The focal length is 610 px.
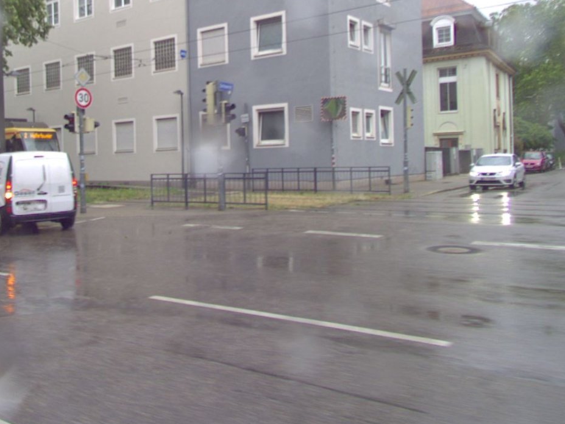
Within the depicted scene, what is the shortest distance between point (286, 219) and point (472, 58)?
135ft

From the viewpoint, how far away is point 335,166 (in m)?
24.8

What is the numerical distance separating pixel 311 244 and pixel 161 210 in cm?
784

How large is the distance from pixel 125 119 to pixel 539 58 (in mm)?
64329

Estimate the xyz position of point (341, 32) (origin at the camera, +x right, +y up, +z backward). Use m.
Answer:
(2.40, 7.23, -25.55)

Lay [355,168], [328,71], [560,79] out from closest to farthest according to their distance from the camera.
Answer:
[328,71] < [355,168] < [560,79]

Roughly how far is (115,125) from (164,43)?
5238 millimetres

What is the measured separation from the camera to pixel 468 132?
51.4 m

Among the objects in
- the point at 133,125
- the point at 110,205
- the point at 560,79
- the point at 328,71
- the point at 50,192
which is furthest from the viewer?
the point at 560,79

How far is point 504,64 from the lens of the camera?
57791mm

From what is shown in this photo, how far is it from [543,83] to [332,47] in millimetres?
60189

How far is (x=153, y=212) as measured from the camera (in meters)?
16.6

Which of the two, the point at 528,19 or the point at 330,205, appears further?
the point at 528,19

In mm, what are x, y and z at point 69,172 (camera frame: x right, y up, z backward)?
(-4562, 785, -12555)

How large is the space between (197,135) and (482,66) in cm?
3024

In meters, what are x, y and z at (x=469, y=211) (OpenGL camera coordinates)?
(4.21, 0.05, -15.25)

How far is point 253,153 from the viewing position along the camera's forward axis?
26889 mm

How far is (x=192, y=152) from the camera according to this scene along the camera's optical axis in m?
28.6

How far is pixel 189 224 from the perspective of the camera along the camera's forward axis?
13.8 metres

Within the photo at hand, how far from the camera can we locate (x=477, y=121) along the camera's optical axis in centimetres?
5102

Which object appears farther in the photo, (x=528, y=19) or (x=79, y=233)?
(x=528, y=19)

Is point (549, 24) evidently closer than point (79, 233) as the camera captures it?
No

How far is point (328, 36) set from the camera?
81.0 ft
